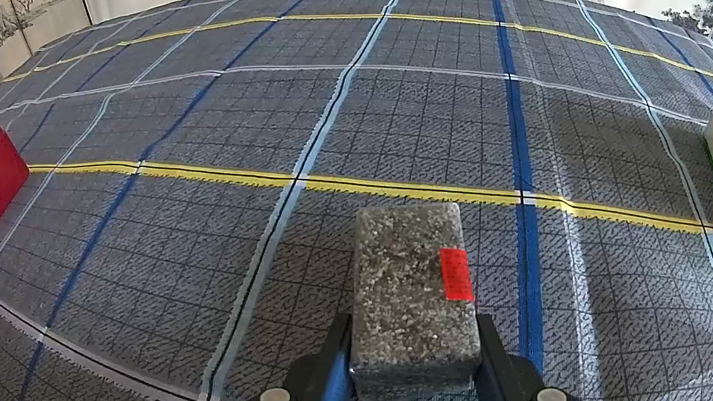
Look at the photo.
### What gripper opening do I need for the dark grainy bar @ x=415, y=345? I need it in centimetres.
3.0

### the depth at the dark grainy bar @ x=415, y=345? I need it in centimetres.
9.8

